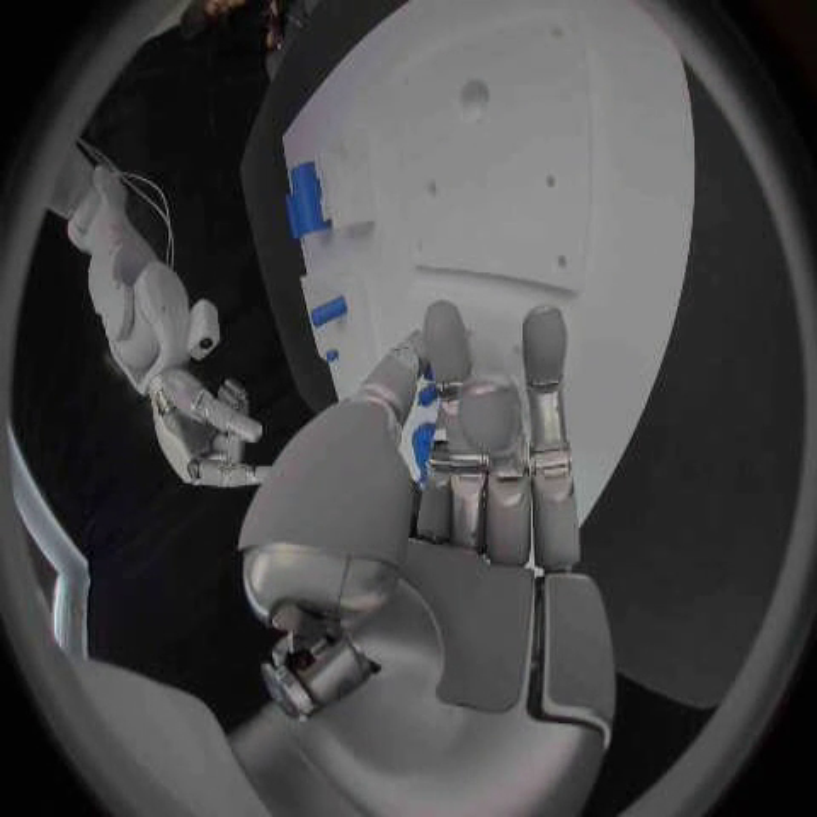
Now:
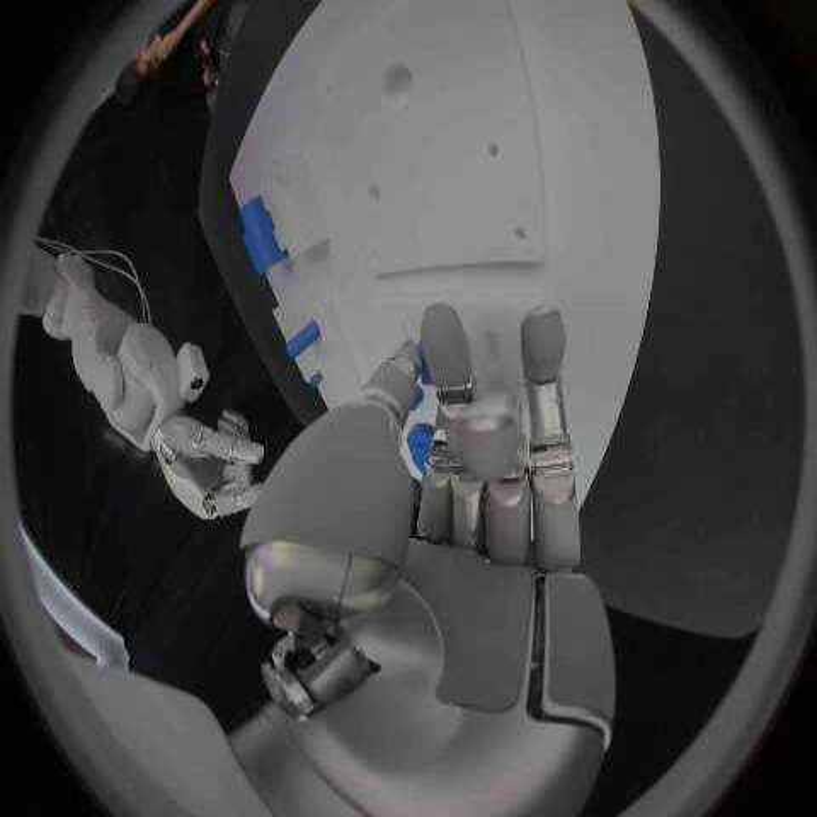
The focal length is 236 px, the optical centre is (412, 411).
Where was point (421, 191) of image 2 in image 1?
[477, 199]
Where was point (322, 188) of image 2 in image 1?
[380, 170]
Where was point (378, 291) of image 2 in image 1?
[416, 283]
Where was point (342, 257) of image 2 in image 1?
[386, 242]
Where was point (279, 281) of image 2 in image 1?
[314, 250]
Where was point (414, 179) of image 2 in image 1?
[473, 187]
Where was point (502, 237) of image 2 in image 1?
[546, 261]
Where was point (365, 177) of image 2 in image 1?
[425, 172]
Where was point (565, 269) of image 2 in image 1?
[597, 305]
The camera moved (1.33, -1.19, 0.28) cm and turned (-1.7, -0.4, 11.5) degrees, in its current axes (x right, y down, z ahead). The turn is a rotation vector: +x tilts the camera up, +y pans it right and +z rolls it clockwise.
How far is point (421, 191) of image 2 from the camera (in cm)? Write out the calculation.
In image 1: (477, 199)
Lens distortion: too large to triangulate
Depth by eye ≈ 10.8 cm
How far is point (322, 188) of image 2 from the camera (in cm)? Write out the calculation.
In image 1: (380, 170)
Lens distortion: too large to triangulate
Depth by eye ≈ 13.7 cm
